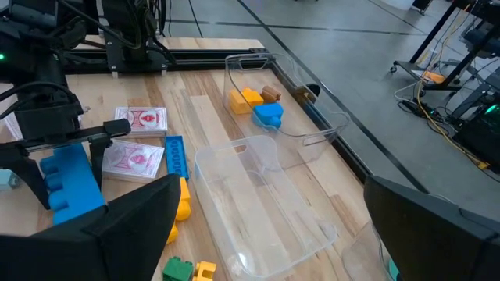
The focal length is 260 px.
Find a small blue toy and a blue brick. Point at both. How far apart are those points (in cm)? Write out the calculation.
Small blue toy: pixel (75, 196), depth ≈ 33.6 cm
Blue brick: pixel (174, 143), depth ≈ 46.2 cm
Offset across the image ≈ 11.9 cm
Depth offset = 46.2 − 33.6 = 12.6 cm
Distance = √(offset across the image² + depth offset²) = √(11.9² + 12.6²) = 17.3 cm
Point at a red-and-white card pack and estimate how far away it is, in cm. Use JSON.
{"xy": [146, 118], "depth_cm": 48.5}
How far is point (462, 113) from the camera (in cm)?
260.2
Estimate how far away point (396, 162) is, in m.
2.00
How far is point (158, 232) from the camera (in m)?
0.09
